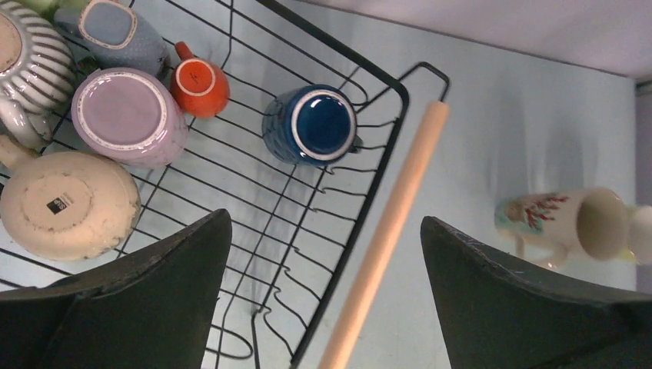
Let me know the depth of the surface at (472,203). Approximately 51.9 cm.
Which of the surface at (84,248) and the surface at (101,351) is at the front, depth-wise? The surface at (101,351).
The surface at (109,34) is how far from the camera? Approximately 28.7 cm.
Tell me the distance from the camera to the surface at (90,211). Approximately 27.6 cm.
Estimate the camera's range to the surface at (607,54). Approximately 56.4 cm.
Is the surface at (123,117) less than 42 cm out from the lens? Yes.
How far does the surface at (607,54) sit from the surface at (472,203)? Approximately 36.0 cm.
